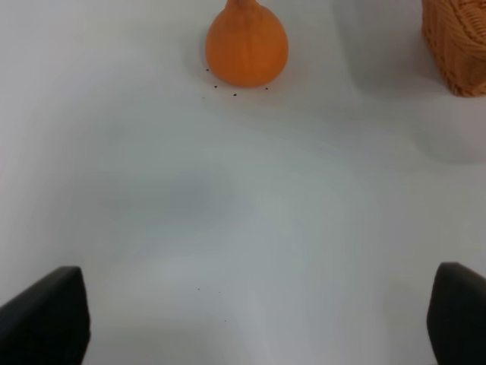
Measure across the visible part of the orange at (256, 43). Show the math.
Actual size ~ 8.2 cm
Edges: (206, 43), (287, 43)
Size in the image = 287 - 206 = 81 px
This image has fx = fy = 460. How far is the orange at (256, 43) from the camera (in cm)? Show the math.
Distance from the camera = focal length * actual size / size in the image = 460 * 8.2 / 81 = 46.6 cm
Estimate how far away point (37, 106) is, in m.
0.477
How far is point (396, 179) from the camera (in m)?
0.412
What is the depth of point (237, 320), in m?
0.352
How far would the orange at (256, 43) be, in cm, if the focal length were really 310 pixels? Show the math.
Distance from the camera = focal length * actual size / size in the image = 310 * 8.2 / 81 = 31.4 cm
